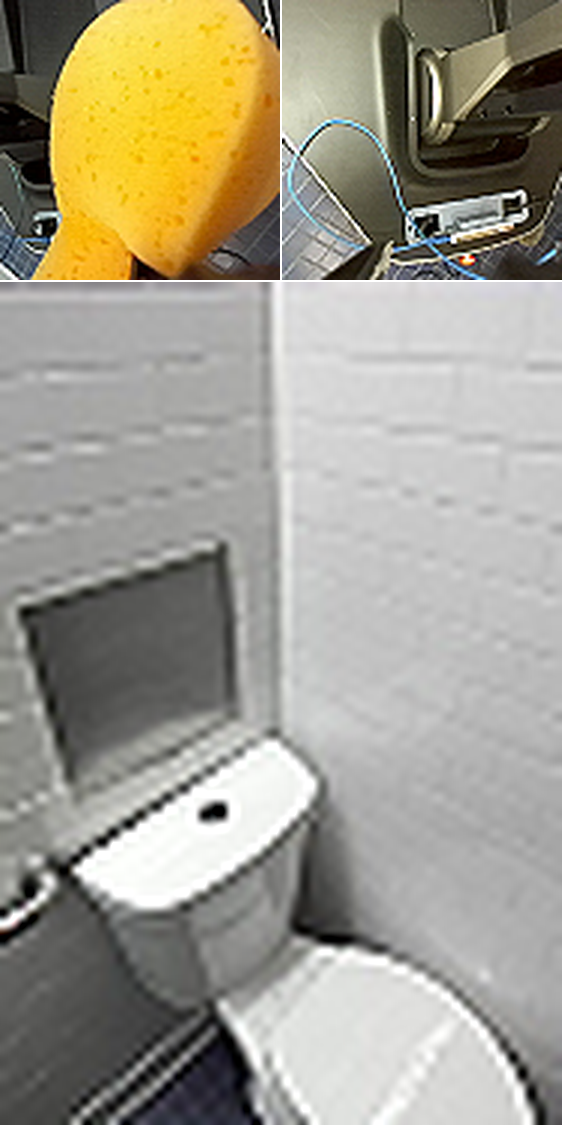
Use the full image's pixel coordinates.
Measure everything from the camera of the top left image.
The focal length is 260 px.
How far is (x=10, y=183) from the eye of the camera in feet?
1.608

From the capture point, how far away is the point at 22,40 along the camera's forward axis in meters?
0.496

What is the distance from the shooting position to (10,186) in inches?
19.35

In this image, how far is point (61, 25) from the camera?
46.1 cm

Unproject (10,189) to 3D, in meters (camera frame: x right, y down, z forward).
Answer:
(-0.258, 0.098, 0.493)

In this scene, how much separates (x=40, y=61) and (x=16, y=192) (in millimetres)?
259

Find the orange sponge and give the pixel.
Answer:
(174,126)

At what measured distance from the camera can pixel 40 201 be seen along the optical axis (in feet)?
1.530

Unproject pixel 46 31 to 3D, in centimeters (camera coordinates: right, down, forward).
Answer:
(-17.6, -20.4, 47.3)

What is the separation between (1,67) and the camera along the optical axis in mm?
496

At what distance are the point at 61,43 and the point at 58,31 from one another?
2.4 centimetres

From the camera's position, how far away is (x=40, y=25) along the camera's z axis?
479 mm

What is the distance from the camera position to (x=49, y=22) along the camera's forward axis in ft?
1.546
